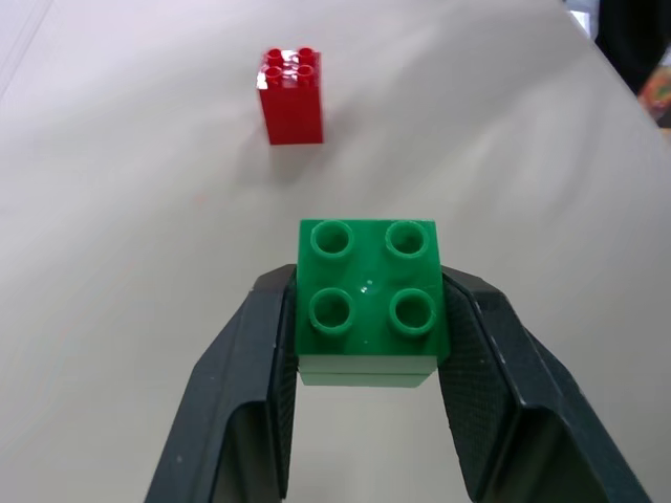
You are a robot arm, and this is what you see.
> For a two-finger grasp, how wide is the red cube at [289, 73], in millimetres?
31 millimetres
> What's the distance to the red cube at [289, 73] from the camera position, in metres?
0.217 metres
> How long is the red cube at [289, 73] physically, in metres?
0.051 metres
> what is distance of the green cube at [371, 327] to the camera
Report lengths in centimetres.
8.1 centimetres
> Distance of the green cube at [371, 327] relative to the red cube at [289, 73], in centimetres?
17.7 centimetres
